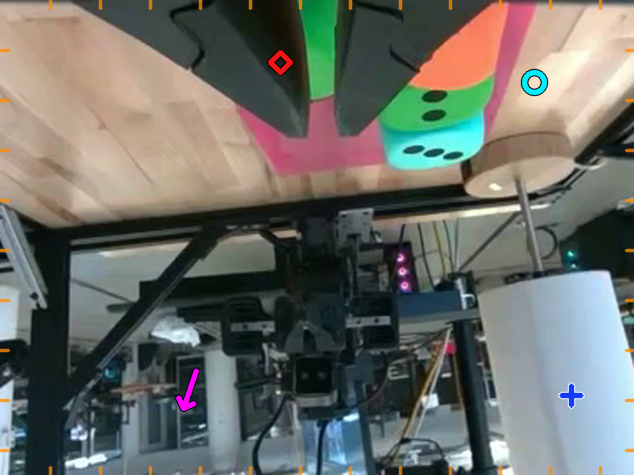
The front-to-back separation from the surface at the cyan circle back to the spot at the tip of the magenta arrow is 438 centimetres.
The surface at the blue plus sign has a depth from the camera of 54 centimetres.
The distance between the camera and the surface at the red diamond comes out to 8 centimetres.
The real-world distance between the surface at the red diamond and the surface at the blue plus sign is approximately 56 centimetres.
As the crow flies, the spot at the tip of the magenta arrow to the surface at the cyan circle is 486 centimetres.
